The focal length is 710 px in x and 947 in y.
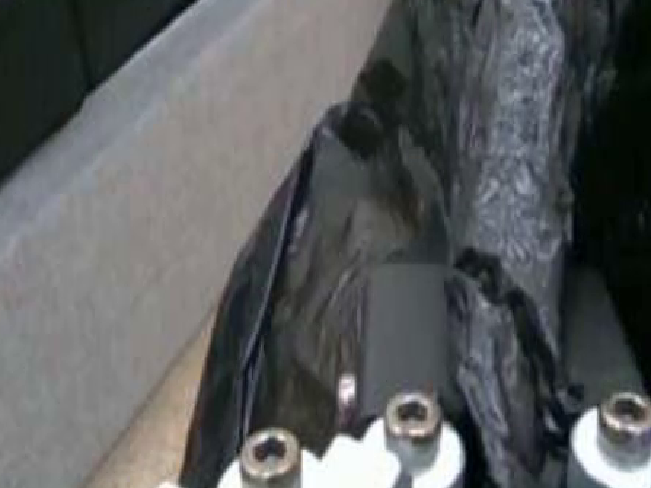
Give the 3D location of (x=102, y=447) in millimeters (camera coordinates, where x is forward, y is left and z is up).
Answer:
(539, 160, -111)

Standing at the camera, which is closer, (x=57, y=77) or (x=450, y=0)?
(x=450, y=0)

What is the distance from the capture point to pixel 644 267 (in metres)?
0.196

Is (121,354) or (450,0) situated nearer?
(450,0)

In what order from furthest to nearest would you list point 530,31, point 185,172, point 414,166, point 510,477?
point 185,172, point 414,166, point 530,31, point 510,477

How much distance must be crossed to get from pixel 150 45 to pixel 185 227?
0.108 metres

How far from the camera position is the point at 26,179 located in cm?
45.9

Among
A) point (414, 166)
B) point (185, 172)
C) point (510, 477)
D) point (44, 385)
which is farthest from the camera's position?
point (185, 172)

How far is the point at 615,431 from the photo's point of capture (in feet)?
0.292

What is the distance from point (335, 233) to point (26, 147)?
36.8 centimetres

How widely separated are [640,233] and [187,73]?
429 mm

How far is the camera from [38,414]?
47.4 cm

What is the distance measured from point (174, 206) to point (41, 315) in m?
0.135

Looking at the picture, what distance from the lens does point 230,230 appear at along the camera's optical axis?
64.7 centimetres

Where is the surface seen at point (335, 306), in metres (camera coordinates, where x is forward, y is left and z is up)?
(0.133, -0.002, -0.009)

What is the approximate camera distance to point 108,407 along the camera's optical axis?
53.5 cm

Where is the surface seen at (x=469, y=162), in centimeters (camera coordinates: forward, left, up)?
(11.3, -2.4, 1.0)

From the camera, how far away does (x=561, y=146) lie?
4.41 inches

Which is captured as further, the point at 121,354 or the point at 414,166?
the point at 121,354

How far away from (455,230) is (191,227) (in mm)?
500

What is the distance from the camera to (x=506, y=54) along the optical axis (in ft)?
0.385

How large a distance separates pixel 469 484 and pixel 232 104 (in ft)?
1.799

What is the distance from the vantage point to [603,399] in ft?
0.312
